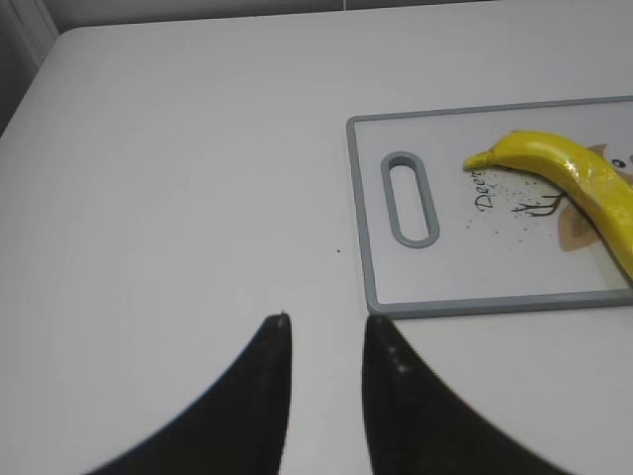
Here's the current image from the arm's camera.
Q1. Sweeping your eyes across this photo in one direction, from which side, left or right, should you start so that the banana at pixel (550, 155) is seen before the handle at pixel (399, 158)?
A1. right

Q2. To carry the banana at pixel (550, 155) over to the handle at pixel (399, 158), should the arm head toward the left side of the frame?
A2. yes

